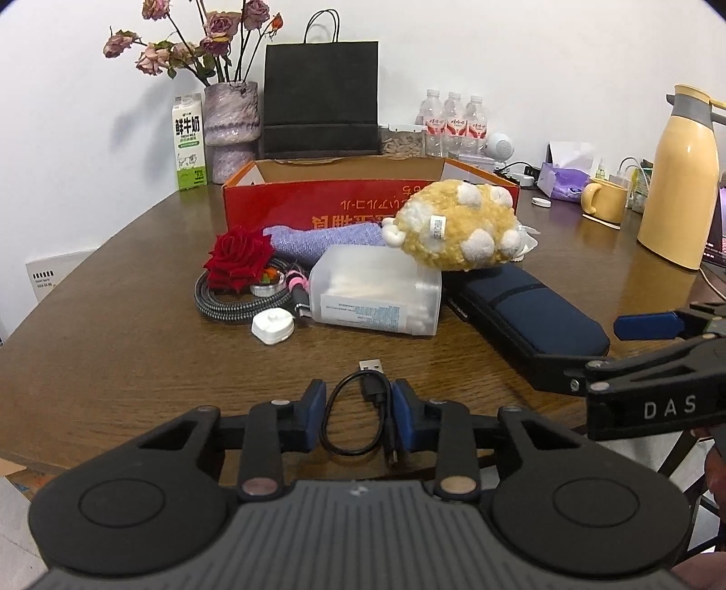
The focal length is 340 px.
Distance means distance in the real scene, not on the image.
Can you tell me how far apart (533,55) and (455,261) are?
3.219 feet

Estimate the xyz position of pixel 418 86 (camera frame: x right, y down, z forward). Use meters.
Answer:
(0.149, -0.562, 0.741)

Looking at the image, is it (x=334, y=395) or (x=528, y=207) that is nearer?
(x=334, y=395)

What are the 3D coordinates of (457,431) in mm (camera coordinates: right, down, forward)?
(26, 34, 83)

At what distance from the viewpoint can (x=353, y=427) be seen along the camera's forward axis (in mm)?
160

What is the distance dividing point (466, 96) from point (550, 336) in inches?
32.90

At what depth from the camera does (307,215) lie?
33.3cm

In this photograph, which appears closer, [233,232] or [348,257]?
[348,257]

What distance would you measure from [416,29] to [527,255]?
0.721 meters

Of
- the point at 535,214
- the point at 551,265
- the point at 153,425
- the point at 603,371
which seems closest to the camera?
the point at 603,371

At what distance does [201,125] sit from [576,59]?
111.5cm

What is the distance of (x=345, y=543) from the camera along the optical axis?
0.044 metres

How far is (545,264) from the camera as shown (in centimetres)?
33.6

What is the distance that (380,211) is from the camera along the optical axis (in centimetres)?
34.2

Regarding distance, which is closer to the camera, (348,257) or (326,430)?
(326,430)

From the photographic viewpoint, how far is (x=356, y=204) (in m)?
0.333

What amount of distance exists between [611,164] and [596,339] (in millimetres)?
1151

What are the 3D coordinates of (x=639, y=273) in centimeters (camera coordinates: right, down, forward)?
(37.2, -4.1, 33.7)

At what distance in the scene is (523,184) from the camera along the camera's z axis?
2.524 feet

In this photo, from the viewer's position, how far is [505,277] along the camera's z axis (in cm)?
23.5

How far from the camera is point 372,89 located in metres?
0.639

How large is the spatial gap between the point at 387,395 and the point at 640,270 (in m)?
0.423

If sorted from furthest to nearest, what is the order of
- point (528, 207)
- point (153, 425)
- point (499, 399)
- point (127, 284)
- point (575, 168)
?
point (575, 168) > point (528, 207) > point (127, 284) > point (499, 399) > point (153, 425)
